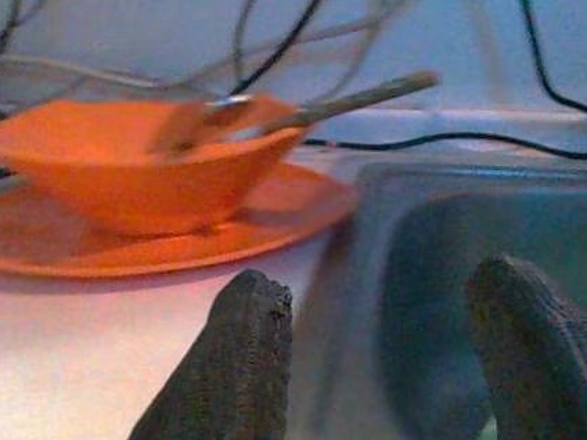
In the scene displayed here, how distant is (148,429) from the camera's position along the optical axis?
0.066 m

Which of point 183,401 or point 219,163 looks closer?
point 183,401

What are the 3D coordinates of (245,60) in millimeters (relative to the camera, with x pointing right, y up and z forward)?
(-42, 143, 522)

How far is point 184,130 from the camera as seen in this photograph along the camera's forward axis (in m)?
0.419

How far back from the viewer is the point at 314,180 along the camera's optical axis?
0.402 meters

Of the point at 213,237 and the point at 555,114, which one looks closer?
the point at 213,237

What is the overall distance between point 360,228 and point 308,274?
0.238ft

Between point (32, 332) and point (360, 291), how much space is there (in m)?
0.148

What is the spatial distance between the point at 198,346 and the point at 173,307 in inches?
7.61

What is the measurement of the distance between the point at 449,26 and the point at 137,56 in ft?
0.942

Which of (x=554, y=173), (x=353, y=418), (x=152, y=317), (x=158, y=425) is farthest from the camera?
(x=554, y=173)

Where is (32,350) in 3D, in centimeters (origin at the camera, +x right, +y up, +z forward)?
(-10.7, -5.4, 23.6)

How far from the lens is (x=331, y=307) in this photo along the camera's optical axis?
0.257 meters

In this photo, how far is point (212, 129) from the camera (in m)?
0.398

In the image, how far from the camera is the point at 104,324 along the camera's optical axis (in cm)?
25.3

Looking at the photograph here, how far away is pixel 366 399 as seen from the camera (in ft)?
0.627

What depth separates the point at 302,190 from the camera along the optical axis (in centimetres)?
39.0

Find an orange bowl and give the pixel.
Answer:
[128,163]

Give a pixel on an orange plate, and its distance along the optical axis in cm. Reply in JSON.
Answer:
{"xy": [61, 233], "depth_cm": 34.3}

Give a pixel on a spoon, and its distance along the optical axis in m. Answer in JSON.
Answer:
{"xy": [308, 108], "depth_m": 0.306}
